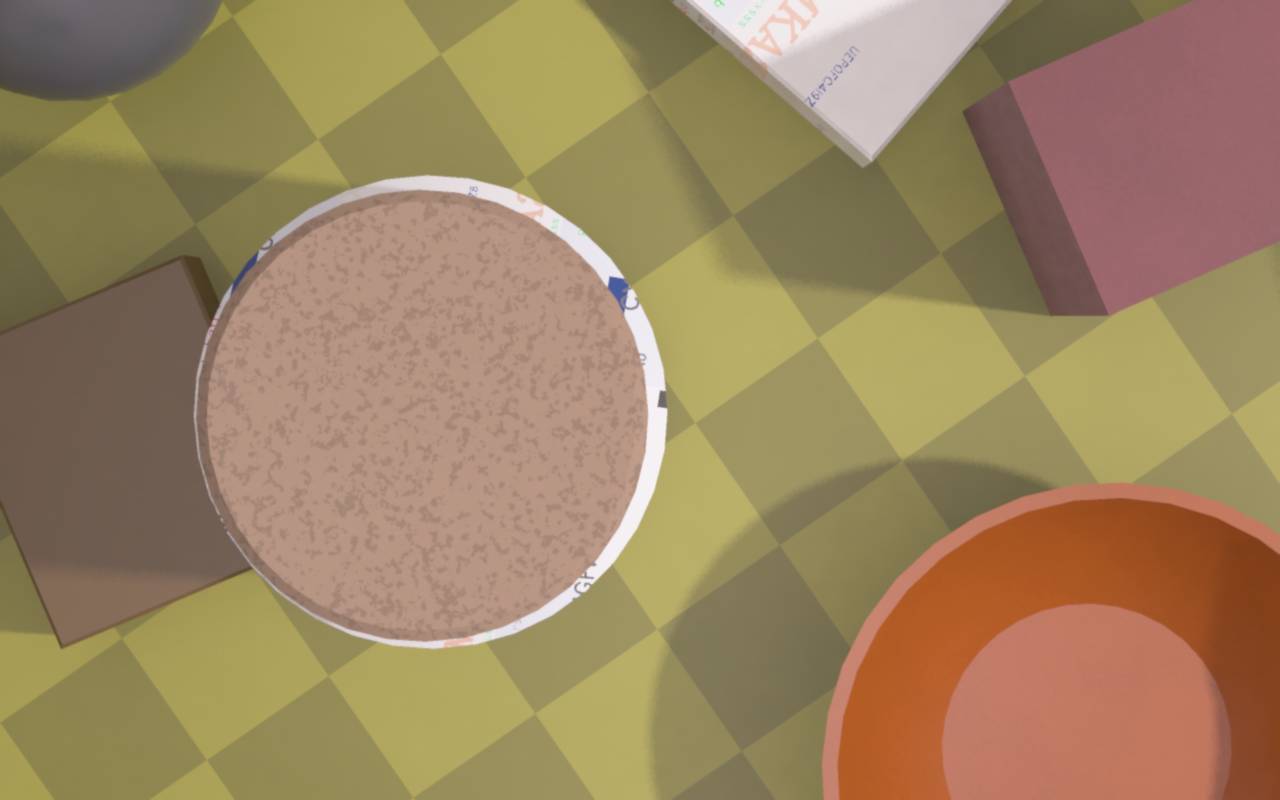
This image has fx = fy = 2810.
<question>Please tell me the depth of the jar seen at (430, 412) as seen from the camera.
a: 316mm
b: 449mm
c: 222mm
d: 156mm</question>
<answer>b</answer>
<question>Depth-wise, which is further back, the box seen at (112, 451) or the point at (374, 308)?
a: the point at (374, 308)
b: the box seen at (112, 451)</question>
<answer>b</answer>
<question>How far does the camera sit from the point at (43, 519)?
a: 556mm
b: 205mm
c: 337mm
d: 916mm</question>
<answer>a</answer>
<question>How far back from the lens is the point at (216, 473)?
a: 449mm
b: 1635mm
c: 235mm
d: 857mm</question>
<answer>a</answer>
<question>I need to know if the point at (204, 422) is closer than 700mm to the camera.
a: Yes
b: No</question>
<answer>a</answer>
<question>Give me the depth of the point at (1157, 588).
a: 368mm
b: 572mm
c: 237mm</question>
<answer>b</answer>
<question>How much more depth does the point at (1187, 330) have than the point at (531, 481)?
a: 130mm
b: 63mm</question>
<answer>a</answer>
